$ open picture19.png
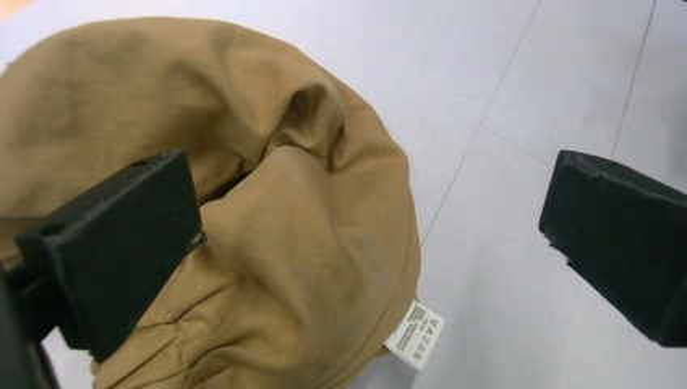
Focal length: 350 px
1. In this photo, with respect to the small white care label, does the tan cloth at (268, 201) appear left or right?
Left.
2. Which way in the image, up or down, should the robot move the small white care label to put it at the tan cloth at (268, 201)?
Up.
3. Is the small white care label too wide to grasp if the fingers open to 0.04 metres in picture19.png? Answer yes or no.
No.
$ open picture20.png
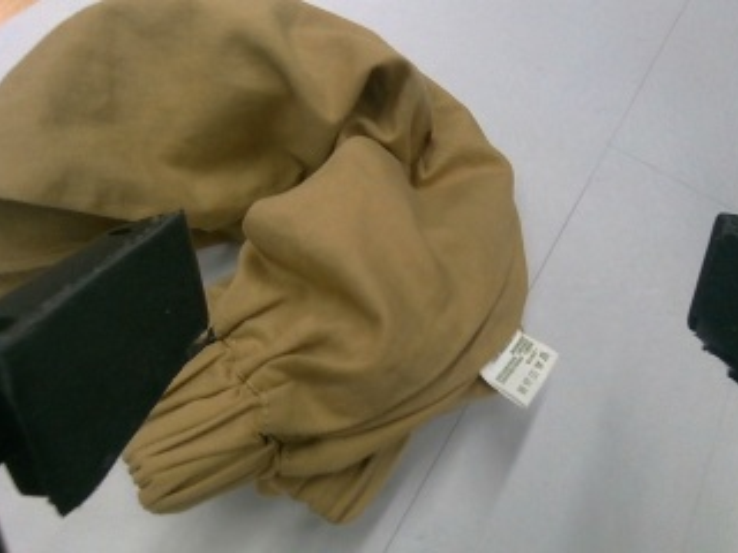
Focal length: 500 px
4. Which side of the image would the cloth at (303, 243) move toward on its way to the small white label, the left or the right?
Right.
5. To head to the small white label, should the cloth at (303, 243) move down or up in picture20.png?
Down.
